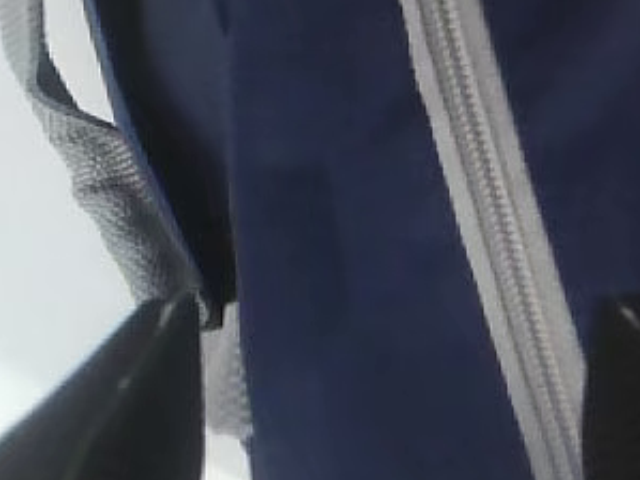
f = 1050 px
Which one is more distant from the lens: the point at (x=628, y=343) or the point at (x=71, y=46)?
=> The point at (x=71, y=46).
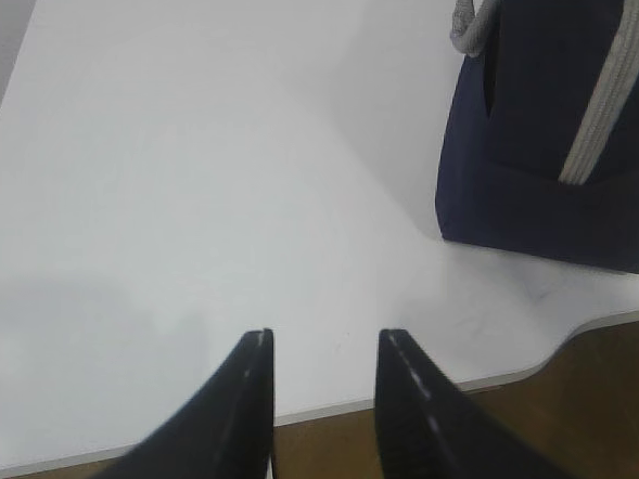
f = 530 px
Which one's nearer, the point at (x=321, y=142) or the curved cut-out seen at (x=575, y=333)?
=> The curved cut-out seen at (x=575, y=333).
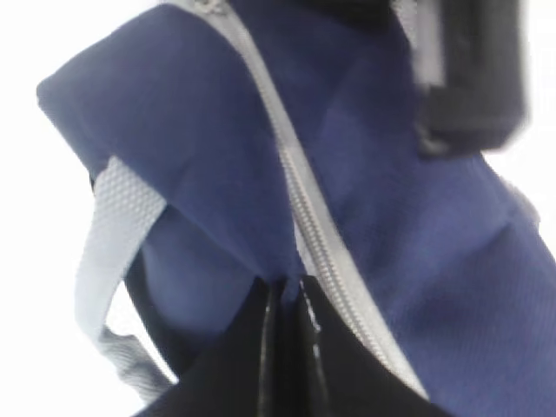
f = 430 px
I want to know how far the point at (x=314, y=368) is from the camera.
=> 7.5 centimeters.
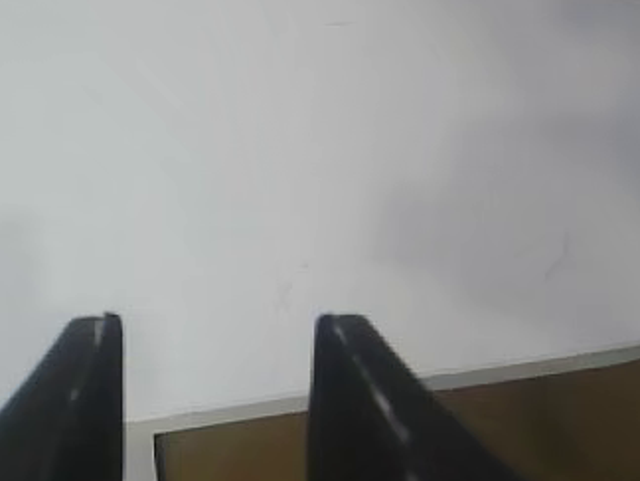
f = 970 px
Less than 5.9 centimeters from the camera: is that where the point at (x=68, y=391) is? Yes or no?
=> No.
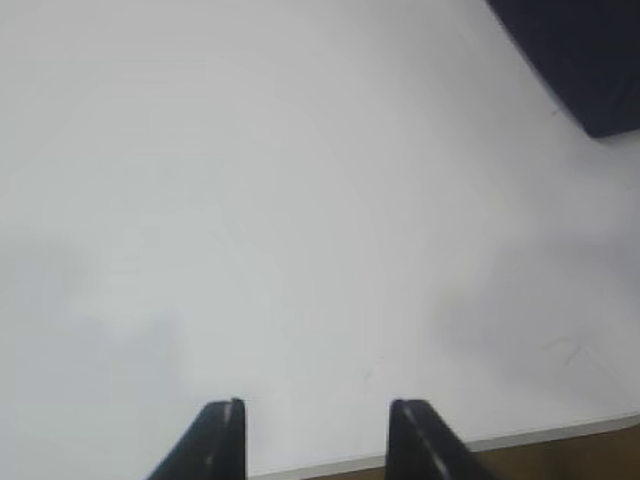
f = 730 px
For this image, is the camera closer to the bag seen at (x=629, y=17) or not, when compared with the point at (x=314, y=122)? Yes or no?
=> Yes.
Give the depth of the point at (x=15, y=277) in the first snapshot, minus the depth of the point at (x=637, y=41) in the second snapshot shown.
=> 14.7 centimeters.
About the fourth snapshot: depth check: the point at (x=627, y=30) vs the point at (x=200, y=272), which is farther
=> The point at (x=627, y=30).
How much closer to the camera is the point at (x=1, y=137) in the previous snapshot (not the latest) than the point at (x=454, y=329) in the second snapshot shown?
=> 5.0 centimeters.
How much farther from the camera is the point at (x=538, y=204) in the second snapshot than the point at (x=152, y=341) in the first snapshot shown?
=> 21.7 centimeters.
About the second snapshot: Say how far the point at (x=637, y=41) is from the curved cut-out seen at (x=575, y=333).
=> 19.5 centimeters.
